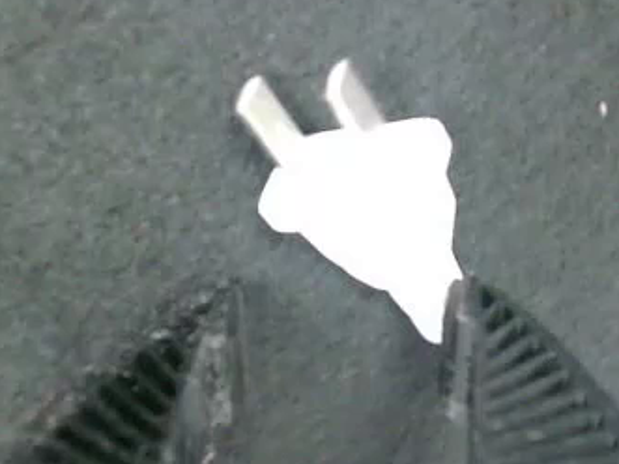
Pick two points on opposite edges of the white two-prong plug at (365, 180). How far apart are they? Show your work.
Real span ~ 2.4 cm
Edge pixels: (316, 249), (410, 118)
Span in the image = sqrt((410 - 316)**2 + (249 - 118)**2) = 161 px
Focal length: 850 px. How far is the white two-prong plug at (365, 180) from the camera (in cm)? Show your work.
Distance from the camera = focal length * real span / span in the image = 850 * 2.4 / 161 = 12.7 cm
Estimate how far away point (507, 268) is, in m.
0.141
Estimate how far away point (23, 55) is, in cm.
10.5
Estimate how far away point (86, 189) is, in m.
0.115
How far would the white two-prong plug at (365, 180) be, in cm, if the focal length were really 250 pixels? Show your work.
Distance from the camera = focal length * real span / span in the image = 250 * 2.4 / 161 = 3.7 cm
